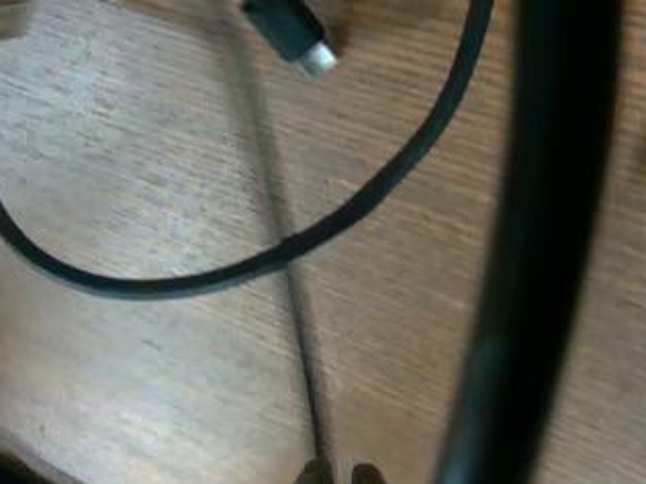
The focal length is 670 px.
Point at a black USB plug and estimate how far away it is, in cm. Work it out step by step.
Pixel: (274, 7)
Edges: (269, 40), (308, 7)
Size in the image = sqrt((308 - 269)^2 + (40 - 7)^2) = 51 px
Actual size: about 1.1 cm
Depth = focal length * actual size / size in the image = 670 * 1.1 / 51 = 14.5 cm
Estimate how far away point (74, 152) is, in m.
0.198
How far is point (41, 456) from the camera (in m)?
0.304
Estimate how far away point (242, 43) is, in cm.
15.3
